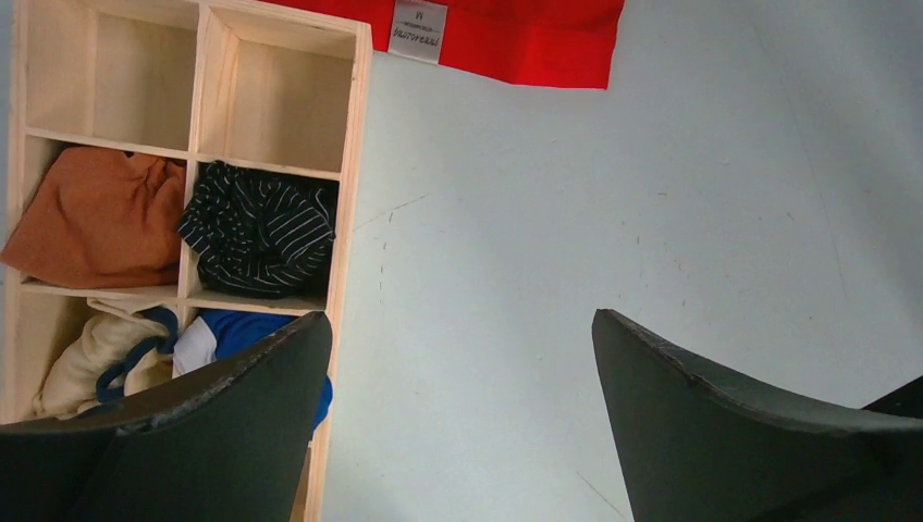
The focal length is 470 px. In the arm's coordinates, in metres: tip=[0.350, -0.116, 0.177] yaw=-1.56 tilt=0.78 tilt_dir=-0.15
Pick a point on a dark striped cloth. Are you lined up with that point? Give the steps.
Dark striped cloth: pixel (258, 218)
Spot straight below the gripper: (424, 264)
Error right in the picture ≈ -0.086 m
Error up in the picture ≈ 0.032 m
Picture right, in the arm's axes = (cos(yaw), sin(yaw)) = (cos(-1.56), sin(-1.56)) = (0.011, -1.000)
Picture up, in the arm's axes = (-sin(yaw), cos(yaw)) = (1.000, 0.011)
Move = error right × picture right + error up × picture up = -0.086 × (0.011, -1.000) + 0.032 × (1.000, 0.011) = (0.031, 0.086) m
Target = tip + move = (0.350, -0.116) + (0.031, 0.086) = (0.381, -0.030) m
Distance to move = √(0.031² + 0.086²) = 0.091 m
Lined up (within 0.02 m)? 0.091 ≥ 0.02, so no
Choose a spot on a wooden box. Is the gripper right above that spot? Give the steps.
Wooden box: pixel (200, 82)
Spot straight below the gripper: (424, 264)
Error right in the picture ≈ -0.113 m
Error up in the picture ≈ 0.099 m
Picture right, in the arm's axes = (cos(yaw), sin(yaw)) = (cos(-1.56), sin(-1.56)) = (0.011, -1.000)
Picture up, in the arm's axes = (-sin(yaw), cos(yaw)) = (1.000, 0.011)
Move = error right × picture right + error up × picture up = -0.113 × (0.011, -1.000) + 0.099 × (1.000, 0.011) = (0.098, 0.114) m
Target = tip + move = (0.350, -0.116) + (0.098, 0.114) = (0.448, -0.002) m
Distance to move = √(0.098² + 0.114²) = 0.150 m
Lined up (within 0.02 m)? 0.150 ≥ 0.02, so no
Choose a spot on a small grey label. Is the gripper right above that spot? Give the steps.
Small grey label: pixel (418, 27)
Spot straight below the gripper: (424, 264)
Error right in the picture ≈ -0.002 m
Error up in the picture ≈ 0.148 m
Picture right, in the arm's axes = (cos(yaw), sin(yaw)) = (cos(-1.56), sin(-1.56)) = (0.011, -1.000)
Picture up, in the arm's axes = (-sin(yaw), cos(yaw)) = (1.000, 0.011)
Move = error right × picture right + error up × picture up = -0.002 × (0.011, -1.000) + 0.148 × (1.000, 0.011) = (0.148, 0.004) m
Target = tip + move = (0.350, -0.116) + (0.148, 0.004) = (0.498, -0.112) m
Distance to move = √(0.148² + 0.004²) = 0.148 m
Lined up (within 0.02 m)? 0.148 ≥ 0.02, so no
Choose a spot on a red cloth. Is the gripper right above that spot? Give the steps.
Red cloth: pixel (530, 42)
Spot straight below the gripper: (424, 264)
Error right in the picture ≈ 0.064 m
Error up in the picture ≈ 0.136 m
Picture right, in the arm's axes = (cos(yaw), sin(yaw)) = (cos(-1.56), sin(-1.56)) = (0.011, -1.000)
Picture up, in the arm's axes = (-sin(yaw), cos(yaw)) = (1.000, 0.011)
Move = error right × picture right + error up × picture up = 0.064 × (0.011, -1.000) + 0.136 × (1.000, 0.011) = (0.137, -0.063) m
Target = tip + move = (0.350, -0.116) + (0.137, -0.063) = (0.487, -0.179) m
Distance to move = √(0.137² + (-0.063)²) = 0.151 m
Lined up (within 0.02 m)? 0.151 ≥ 0.02, so no
